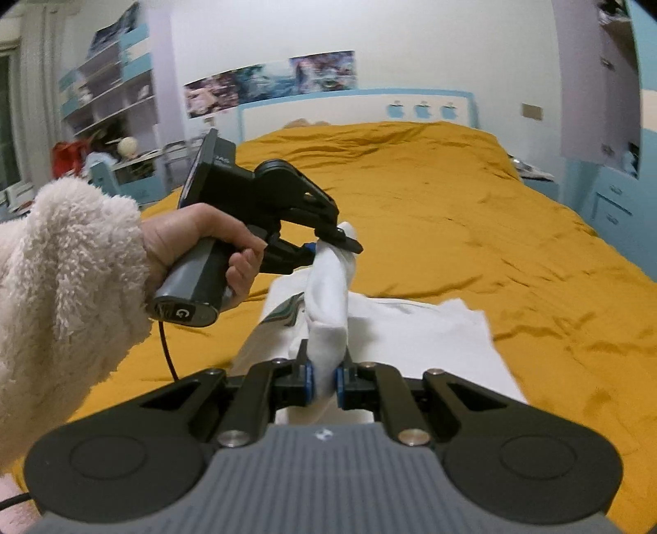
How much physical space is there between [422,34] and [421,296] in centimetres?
193.9

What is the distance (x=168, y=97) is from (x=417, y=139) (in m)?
2.060

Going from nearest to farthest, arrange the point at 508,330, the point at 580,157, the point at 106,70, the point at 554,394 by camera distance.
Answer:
the point at 554,394
the point at 508,330
the point at 580,157
the point at 106,70

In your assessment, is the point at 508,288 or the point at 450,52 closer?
the point at 508,288

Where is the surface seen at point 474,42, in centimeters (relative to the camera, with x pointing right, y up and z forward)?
(94.0, 151.7, 139.7)

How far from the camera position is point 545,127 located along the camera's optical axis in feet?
5.115

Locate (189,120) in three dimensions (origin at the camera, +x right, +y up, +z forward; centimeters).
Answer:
(-123.3, 137.7, 227.5)

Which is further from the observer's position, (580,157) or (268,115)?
(268,115)

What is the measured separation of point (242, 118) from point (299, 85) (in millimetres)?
519

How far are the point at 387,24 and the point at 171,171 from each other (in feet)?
6.254

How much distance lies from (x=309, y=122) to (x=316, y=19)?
32.34 inches

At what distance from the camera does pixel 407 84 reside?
5.561 feet

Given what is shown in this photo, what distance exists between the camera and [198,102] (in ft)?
7.171

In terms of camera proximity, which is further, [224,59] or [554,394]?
[224,59]

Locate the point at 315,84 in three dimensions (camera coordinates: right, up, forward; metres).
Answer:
(-0.096, 1.415, 1.948)

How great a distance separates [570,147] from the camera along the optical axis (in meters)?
1.300

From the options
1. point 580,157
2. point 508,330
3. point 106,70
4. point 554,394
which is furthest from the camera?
point 106,70

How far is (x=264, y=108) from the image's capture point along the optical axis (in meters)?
2.076

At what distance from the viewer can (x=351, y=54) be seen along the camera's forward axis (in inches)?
69.15

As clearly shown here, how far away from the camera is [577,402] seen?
0.262m

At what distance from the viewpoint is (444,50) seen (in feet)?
4.898

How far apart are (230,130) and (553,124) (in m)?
2.502

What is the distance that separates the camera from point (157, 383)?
0.321 m
